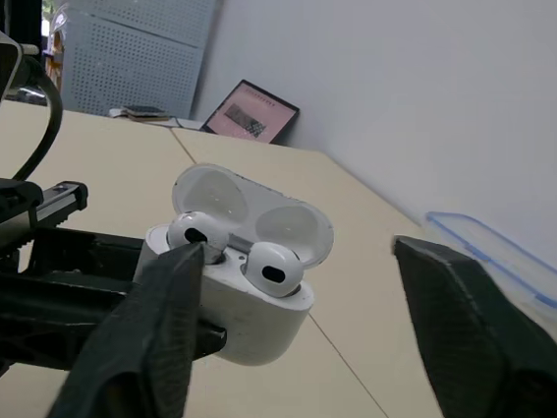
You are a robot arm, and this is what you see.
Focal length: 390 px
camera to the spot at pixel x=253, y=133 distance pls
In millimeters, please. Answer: Somewhere near 1141 millimeters.
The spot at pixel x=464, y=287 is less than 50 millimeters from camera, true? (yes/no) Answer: no
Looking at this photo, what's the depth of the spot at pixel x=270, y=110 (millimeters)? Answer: Roughly 1141 millimeters.
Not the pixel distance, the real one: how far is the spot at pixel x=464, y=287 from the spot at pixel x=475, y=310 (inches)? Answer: My estimate is 0.2 inches.
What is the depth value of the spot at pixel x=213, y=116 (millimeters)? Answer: Roughly 1329 millimeters from the viewpoint.
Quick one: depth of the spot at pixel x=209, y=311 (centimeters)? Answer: The spot at pixel x=209, y=311 sits about 11.9 centimeters away.
